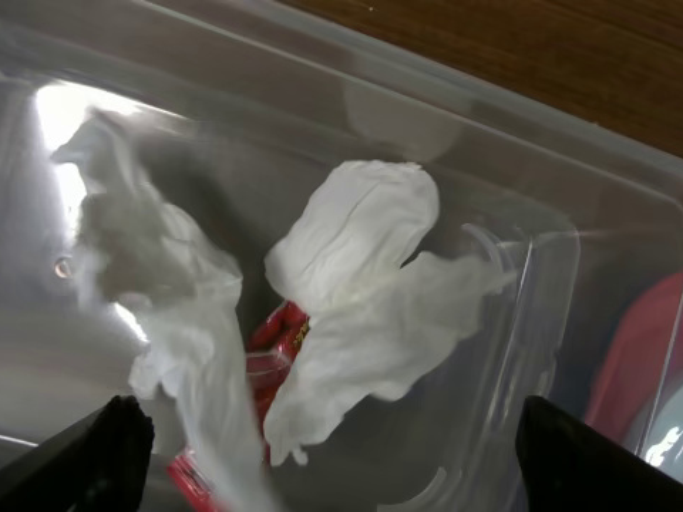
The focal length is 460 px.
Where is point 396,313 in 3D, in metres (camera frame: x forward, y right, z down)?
(0.183, 0.022, 0.023)

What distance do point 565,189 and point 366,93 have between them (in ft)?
0.367

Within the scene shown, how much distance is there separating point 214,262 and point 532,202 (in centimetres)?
15.4

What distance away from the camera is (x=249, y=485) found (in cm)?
16.7

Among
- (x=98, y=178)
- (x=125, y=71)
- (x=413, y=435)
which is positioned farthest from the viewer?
(x=413, y=435)

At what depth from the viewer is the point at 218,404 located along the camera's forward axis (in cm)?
16.5

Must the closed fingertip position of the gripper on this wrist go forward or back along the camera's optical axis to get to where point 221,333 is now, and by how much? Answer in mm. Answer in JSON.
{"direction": "forward", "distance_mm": 74}

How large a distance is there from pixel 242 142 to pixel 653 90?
0.211 metres

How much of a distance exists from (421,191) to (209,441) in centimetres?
12.3

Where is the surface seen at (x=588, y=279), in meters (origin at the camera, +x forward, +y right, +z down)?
(0.236, 0.126, 0.012)

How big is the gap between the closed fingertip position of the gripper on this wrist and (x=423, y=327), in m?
0.097

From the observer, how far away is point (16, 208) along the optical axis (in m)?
0.194

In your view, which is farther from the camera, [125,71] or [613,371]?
[613,371]

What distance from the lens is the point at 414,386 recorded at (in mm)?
222

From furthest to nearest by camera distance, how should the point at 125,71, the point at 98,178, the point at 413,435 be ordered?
the point at 413,435 → the point at 125,71 → the point at 98,178

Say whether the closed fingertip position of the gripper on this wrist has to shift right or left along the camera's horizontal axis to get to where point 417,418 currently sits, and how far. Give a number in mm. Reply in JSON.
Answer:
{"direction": "right", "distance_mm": 39}

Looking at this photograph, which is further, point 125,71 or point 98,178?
point 125,71

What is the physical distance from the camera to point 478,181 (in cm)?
22.4

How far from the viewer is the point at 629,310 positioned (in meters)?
0.237

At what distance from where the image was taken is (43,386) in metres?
0.198

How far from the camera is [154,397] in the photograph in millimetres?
194

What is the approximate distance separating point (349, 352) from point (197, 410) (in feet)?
0.194

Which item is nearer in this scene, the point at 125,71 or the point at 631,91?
the point at 125,71

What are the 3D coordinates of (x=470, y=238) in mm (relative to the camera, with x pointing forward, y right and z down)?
(224, 62, -9)

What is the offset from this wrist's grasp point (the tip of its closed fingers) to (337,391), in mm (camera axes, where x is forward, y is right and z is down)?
(83, 1, 19)

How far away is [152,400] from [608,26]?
0.282 metres

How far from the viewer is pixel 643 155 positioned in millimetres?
240
